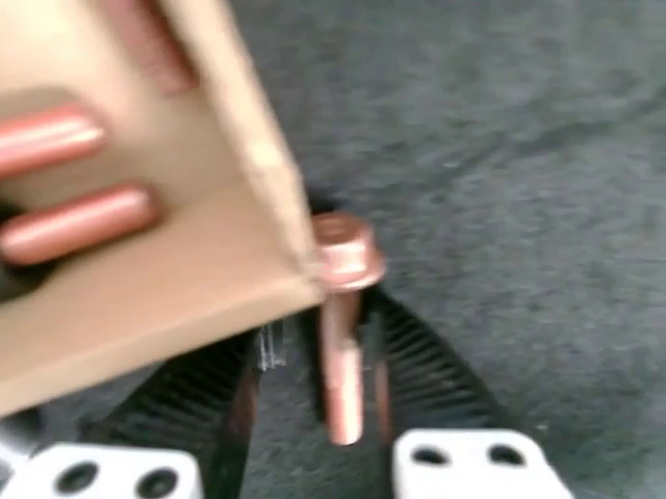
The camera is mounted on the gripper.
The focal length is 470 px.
Prompt: At what distance from the camera does the copper bolt near (x=339, y=359) appear (cm)? Answer in JSON.
Response: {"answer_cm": 10.6}

Prompt: Which is farther from the spot the photo was taken from, the point at (x=109, y=301) or the point at (x=645, y=278)? Answer in JSON.
Response: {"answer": "point at (x=645, y=278)"}

Prompt: Distance of the point at (x=147, y=244) from camera < 5 centimetres? Answer in JSON.
Response: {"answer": false}

Prompt: How far back from the lens is the point at (x=400, y=384) (cm)? Answer in JSON.
Response: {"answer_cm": 8.9}

